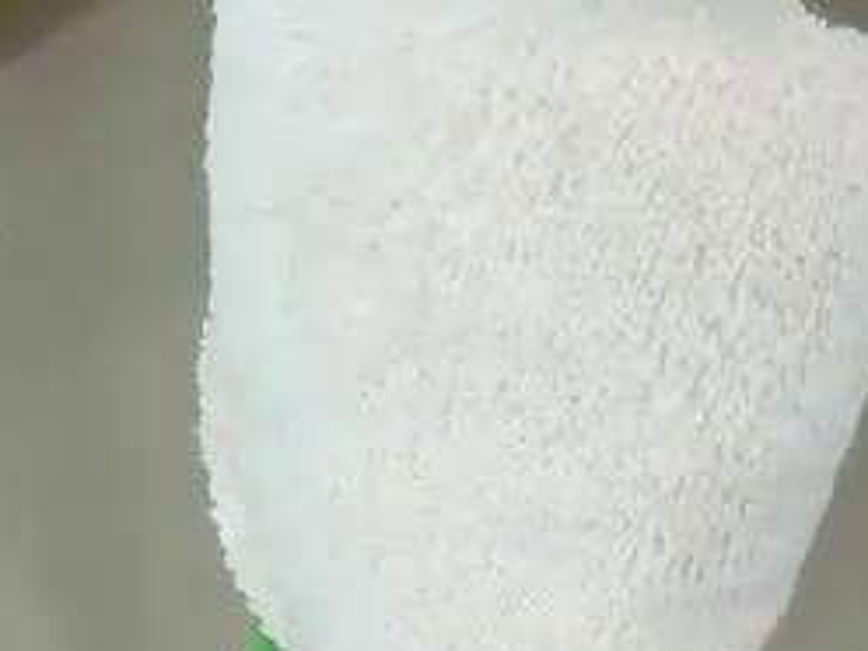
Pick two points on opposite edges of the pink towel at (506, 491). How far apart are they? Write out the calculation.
True size ≈ 5.6 cm
Endpoints: (201, 451), (815, 533)
Apparent size = √((815 − 201)² + (533 − 451)²) = 619 px
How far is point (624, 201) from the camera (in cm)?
9.2
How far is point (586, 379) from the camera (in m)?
0.095
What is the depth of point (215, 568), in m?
0.280
